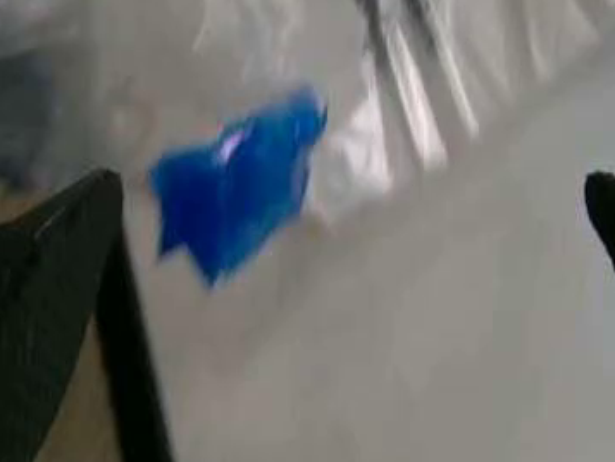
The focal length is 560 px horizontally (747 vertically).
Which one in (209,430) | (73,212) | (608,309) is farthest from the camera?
(209,430)

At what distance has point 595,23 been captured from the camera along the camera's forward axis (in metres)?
0.341

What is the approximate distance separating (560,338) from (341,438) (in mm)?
163

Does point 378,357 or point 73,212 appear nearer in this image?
point 73,212

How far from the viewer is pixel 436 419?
1.325ft

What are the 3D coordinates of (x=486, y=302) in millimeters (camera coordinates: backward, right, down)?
(-397, 125, 37)

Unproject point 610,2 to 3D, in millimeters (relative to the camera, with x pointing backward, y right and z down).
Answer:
(-340, 187, -106)

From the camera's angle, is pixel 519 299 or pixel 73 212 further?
pixel 519 299

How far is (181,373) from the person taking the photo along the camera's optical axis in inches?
18.83

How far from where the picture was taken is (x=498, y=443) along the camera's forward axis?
38.9 cm

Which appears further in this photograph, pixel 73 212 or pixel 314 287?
pixel 314 287

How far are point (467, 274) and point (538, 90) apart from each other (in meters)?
0.107

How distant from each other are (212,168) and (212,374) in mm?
261

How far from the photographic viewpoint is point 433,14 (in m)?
0.405

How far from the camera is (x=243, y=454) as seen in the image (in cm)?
45.4

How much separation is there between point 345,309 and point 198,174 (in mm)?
218

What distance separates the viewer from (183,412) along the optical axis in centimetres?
47.5

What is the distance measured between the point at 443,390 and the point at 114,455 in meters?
0.275

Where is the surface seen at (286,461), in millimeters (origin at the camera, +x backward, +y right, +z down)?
(-441, -17, 132)

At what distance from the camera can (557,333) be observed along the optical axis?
38.0 centimetres

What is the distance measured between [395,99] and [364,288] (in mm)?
109

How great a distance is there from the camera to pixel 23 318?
81 millimetres

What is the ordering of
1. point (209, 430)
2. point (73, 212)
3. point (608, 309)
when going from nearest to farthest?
point (73, 212) → point (608, 309) → point (209, 430)
